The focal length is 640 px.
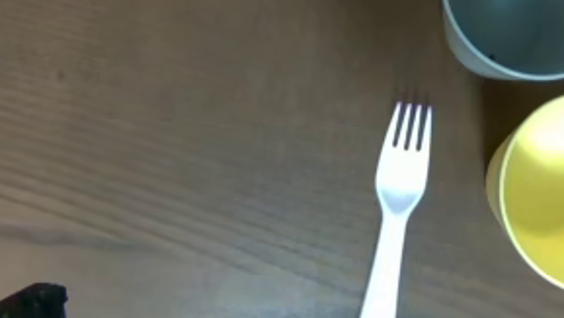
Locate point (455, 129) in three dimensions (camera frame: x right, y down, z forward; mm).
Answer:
(90, -15, 320)

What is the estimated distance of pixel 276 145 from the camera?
13.14 inches

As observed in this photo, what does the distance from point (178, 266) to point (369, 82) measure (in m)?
0.136

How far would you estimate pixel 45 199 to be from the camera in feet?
1.151

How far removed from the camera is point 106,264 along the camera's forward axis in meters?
0.346

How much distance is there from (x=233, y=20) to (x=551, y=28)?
0.164 m

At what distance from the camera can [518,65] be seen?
312 mm

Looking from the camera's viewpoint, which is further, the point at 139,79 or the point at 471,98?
the point at 139,79

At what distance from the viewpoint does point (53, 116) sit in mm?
350

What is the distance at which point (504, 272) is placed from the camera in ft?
1.040

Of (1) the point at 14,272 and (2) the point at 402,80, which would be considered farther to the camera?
(1) the point at 14,272

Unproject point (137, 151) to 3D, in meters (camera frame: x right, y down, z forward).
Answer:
(-0.074, -0.005, 0.344)

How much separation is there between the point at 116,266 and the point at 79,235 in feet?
0.083

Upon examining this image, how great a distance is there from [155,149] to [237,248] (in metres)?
0.067

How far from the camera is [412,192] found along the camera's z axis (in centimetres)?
32.0

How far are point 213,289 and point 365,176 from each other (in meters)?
0.097

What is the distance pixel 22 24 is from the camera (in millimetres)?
353

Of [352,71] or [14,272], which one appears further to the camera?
[14,272]

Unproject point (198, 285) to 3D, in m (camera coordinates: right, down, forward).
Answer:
(-0.041, 0.064, 0.339)

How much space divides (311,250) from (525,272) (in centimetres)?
11.0

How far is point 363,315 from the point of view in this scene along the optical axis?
32.5 cm
